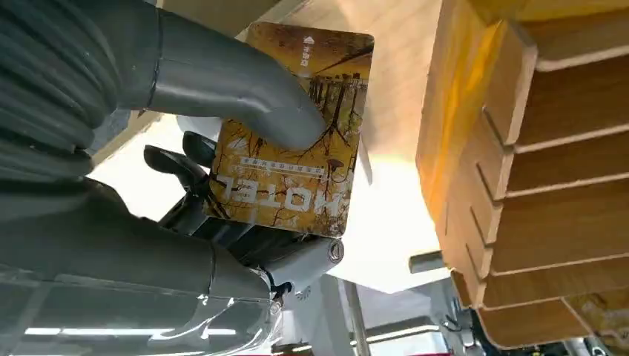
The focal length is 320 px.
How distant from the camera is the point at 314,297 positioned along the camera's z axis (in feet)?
4.823

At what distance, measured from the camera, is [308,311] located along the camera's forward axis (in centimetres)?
146.2
